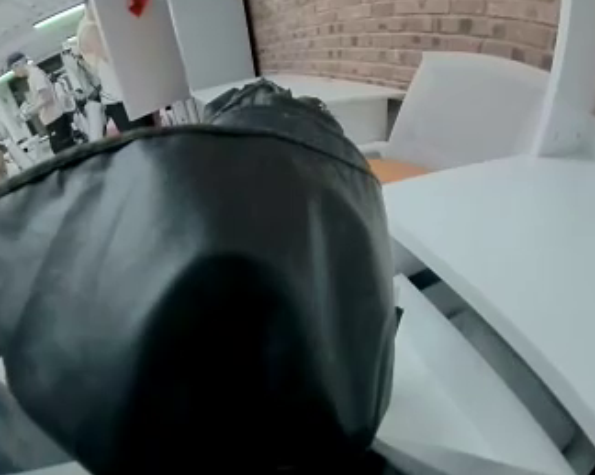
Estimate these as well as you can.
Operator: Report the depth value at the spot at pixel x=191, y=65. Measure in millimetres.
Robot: 1803 millimetres.
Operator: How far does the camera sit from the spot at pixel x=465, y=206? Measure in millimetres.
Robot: 256 millimetres.
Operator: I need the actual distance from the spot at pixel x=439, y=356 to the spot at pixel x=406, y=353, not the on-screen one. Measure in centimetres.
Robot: 5.2 centimetres.
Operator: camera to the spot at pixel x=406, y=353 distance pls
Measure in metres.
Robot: 0.337 metres.
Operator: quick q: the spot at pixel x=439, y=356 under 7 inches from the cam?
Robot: No.
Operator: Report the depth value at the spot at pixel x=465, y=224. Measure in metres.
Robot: 0.231 metres.
